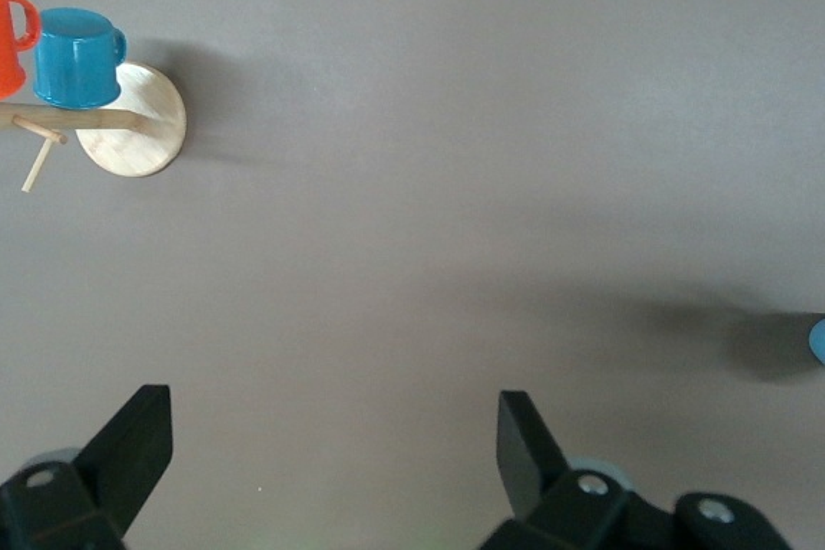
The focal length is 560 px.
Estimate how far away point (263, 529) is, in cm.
70.9
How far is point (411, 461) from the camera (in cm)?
68.0
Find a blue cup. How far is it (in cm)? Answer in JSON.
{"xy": [81, 50], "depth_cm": 48.5}
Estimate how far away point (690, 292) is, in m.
0.625
